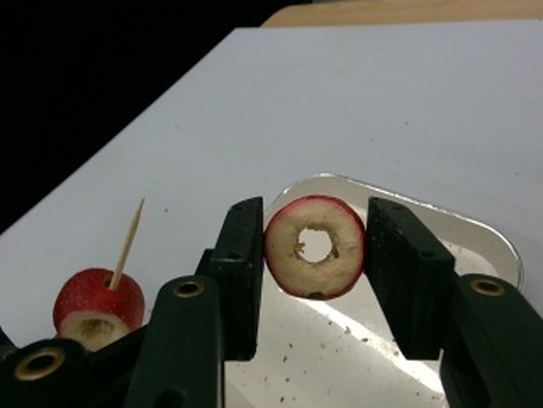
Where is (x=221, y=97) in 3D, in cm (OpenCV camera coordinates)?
(-5.9, -12.5, 43.7)

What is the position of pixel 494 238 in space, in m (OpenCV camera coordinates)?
(0.108, 0.017, 0.174)

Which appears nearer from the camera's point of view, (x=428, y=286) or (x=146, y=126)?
(x=428, y=286)

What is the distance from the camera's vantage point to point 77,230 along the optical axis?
38.5cm

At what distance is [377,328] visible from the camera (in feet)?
0.606

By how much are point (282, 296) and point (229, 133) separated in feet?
0.679

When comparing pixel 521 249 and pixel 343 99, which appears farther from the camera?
pixel 343 99

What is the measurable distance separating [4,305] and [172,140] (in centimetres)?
22.7

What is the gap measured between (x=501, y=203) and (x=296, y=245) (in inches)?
6.75

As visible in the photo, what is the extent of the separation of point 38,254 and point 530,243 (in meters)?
0.426

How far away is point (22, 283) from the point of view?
363mm

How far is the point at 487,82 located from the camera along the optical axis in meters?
0.265

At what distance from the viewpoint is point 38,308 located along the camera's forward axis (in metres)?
0.327

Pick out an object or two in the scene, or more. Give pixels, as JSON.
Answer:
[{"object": "ring slice", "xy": [316, 247]}, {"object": "skewer", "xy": [126, 245]}]

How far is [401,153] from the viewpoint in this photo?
0.846 ft

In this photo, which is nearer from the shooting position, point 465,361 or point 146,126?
point 465,361

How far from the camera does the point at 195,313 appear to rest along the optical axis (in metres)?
0.062

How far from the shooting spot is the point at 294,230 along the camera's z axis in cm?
8.3
